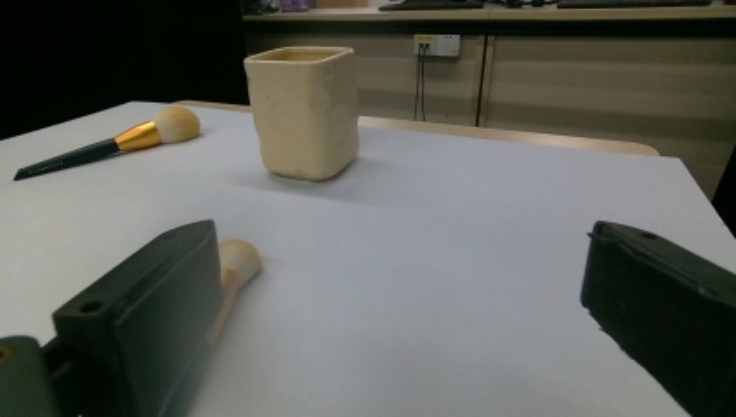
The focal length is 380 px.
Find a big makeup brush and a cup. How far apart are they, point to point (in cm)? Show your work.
Big makeup brush: at (172, 127), depth ≈ 45.4 cm
Cup: at (302, 89), depth ≈ 30.7 cm
Offset in the image plane ≈ 18.2 cm
Depth offset = 45.4 - 30.7 = 14.7 cm
Straight-line distance = √(offset in the image plane² + depth offset²) = √(18.2² + 14.7²) = 23.4 cm
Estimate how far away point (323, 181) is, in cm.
35.7
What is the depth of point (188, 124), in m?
0.466
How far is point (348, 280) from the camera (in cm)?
23.6
